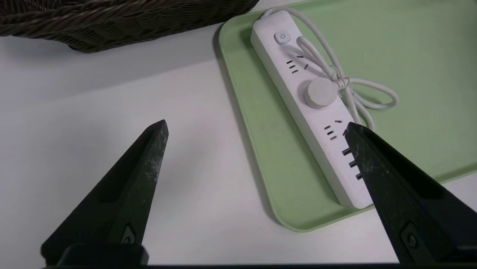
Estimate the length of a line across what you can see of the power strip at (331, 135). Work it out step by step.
Physical span ≈ 23.4 cm
Endpoints: (266, 16), (370, 204)
Apparent span = √((370 − 266)² + (204 − 16)²) = 215 px
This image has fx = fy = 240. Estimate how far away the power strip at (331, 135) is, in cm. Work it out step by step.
Distance = focal length × physical span / apparent span = 240 × 23.4 / 215 = 26.1 cm
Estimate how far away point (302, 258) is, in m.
0.258
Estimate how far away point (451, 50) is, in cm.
32.3
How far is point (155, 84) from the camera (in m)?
0.290
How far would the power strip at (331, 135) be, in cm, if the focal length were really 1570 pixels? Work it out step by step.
Distance = focal length × physical span / apparent span = 1570 × 23.4 / 215 = 170.9 cm
